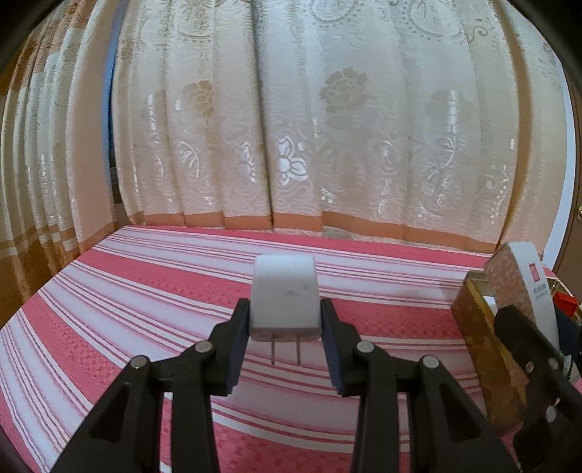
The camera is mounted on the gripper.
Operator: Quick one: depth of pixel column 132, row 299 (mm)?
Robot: 236 millimetres
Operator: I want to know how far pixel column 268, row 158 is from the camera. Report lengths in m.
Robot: 0.344 metres
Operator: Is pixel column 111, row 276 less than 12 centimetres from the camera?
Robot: No
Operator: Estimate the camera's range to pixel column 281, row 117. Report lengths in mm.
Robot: 294 millimetres
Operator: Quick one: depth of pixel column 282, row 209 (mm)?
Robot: 388 millimetres
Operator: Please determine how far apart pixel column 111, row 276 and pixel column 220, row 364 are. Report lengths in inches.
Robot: 12.9 inches
